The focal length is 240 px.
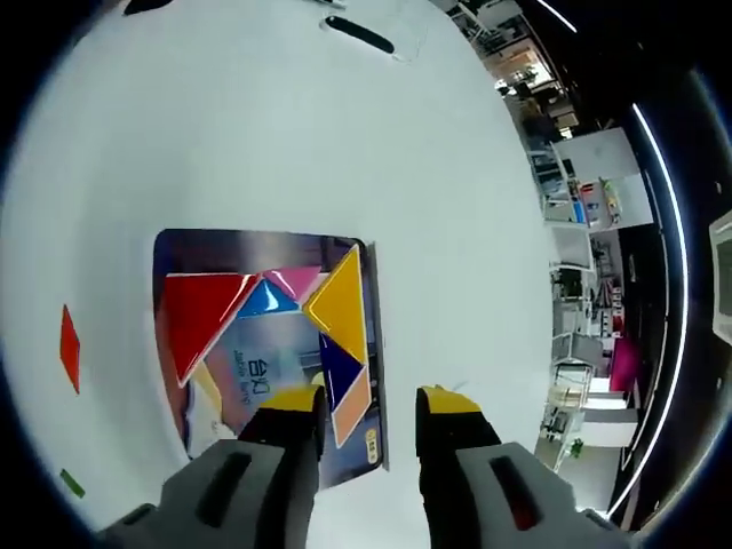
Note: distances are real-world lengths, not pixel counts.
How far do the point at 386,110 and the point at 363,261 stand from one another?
18.9 centimetres

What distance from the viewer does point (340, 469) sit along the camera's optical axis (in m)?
0.143

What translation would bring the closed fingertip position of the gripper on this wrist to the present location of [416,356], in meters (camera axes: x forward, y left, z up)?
(0.097, -0.034, -0.023)

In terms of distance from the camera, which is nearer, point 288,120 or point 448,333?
point 288,120

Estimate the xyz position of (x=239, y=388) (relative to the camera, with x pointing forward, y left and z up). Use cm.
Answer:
(11.6, 7.6, -6.6)

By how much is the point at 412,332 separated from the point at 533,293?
1.300ft

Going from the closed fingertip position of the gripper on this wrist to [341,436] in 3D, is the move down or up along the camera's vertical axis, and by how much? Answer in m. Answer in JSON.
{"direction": "down", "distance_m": 0.062}

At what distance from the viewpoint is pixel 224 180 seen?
0.136 metres

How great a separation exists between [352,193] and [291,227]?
0.063m

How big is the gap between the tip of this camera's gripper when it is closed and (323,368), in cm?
4.7

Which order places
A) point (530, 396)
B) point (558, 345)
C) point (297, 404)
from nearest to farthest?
point (297, 404)
point (530, 396)
point (558, 345)

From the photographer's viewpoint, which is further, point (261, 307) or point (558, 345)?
point (558, 345)

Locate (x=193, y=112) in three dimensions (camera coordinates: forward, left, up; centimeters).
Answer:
(11.6, 13.6, 12.7)

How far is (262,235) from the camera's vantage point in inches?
5.32

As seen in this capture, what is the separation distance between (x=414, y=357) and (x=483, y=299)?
0.483 ft

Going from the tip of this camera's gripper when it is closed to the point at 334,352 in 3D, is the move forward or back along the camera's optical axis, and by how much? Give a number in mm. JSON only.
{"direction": "forward", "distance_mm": 27}

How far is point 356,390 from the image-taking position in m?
0.160

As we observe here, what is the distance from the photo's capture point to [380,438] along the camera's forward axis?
0.166 m

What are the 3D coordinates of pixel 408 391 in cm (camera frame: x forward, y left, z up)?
(21.5, -3.8, -11.3)

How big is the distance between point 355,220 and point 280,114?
115mm

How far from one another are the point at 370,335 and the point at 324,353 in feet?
0.123

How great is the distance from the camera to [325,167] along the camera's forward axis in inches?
7.17

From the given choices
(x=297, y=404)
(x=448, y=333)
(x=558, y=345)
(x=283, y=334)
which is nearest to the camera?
(x=297, y=404)

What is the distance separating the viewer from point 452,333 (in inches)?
10.20

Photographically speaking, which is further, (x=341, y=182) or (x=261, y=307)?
(x=341, y=182)

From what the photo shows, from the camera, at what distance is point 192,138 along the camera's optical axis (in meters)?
0.119

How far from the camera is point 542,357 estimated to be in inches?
19.74
